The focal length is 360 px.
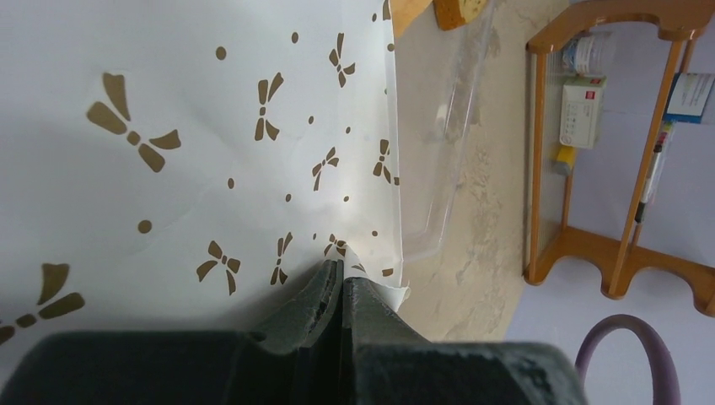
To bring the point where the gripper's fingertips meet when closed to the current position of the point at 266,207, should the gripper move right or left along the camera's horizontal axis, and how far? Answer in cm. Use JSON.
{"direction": "left", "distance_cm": 2.6}

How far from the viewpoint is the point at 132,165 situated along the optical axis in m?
0.098

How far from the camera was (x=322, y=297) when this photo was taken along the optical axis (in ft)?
0.331

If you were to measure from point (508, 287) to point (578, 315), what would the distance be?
0.176m

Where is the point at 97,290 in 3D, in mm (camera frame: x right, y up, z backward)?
(-71, -22, -96)

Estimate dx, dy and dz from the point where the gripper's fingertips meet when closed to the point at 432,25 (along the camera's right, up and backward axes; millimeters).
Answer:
(72, 191, -186)

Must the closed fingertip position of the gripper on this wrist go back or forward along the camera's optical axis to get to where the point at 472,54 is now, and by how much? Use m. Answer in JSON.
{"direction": "forward", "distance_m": 0.248}

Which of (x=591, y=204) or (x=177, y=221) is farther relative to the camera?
(x=591, y=204)

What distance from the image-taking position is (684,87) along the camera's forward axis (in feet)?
1.550

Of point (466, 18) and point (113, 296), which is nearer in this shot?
point (113, 296)

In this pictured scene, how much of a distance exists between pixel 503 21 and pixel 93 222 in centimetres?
46.6

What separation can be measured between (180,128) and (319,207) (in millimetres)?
55

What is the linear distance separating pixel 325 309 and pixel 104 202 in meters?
0.064

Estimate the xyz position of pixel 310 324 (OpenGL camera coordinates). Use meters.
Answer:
(-0.012, -0.027, -0.083)

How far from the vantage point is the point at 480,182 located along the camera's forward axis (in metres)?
0.499

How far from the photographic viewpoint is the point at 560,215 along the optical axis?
801 mm

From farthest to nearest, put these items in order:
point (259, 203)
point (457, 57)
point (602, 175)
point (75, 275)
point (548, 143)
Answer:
1. point (602, 175)
2. point (548, 143)
3. point (457, 57)
4. point (259, 203)
5. point (75, 275)

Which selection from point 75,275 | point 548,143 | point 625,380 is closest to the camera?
point 75,275

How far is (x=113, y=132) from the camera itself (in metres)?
0.094

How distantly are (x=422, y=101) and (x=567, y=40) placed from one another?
337mm

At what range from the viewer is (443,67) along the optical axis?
36.4cm

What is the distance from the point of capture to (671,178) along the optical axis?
71.8 cm

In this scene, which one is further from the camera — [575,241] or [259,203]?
[575,241]

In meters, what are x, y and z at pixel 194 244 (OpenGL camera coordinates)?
(-0.052, -0.012, -0.111)

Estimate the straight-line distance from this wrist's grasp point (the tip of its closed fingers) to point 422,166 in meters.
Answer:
0.259

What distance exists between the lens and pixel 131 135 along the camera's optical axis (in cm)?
9.7

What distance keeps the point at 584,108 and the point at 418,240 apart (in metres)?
0.379
